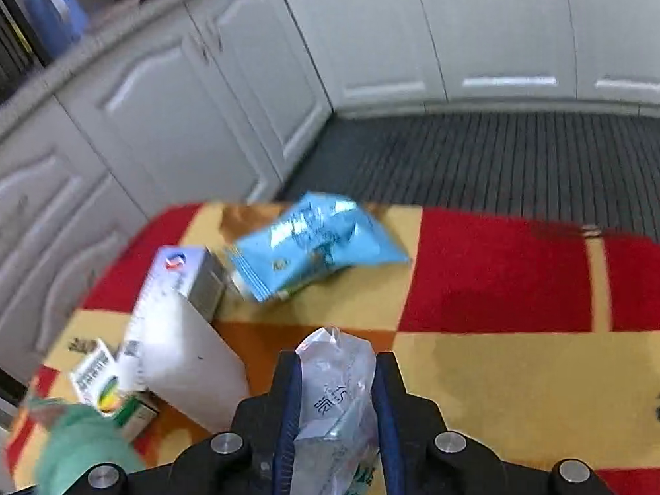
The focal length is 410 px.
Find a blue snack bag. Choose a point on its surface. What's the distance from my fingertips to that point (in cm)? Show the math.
Where the fingertips would meet: at (331, 375), depth ≈ 12.9 cm
Blue snack bag: at (326, 232), depth ≈ 28.0 cm
Ahead = object depth − fingertip depth = 28.0 − 12.9 = 15.1 cm
Right of the fingertips ≈ -0.2 cm
Down from the fingertips ≈ -5.7 cm
Straight-line distance = √(ahead² + right² + down²) = √(15.1² + (-0.2)² + (-5.7)²) = 16.1 cm
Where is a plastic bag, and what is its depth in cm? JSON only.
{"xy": [337, 445], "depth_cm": 9.7}
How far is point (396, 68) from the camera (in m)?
1.279
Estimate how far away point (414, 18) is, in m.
1.097
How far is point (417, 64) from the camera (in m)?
1.235
